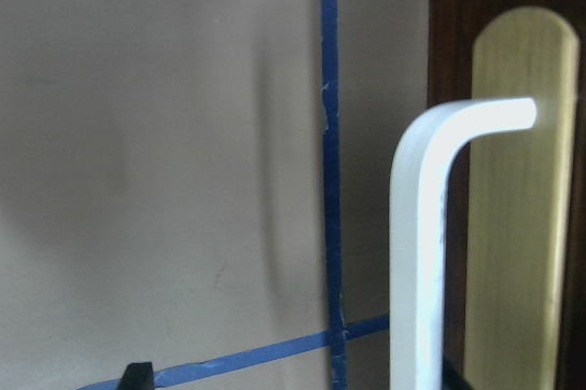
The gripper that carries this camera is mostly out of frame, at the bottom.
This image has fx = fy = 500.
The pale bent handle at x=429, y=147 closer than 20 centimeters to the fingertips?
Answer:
yes
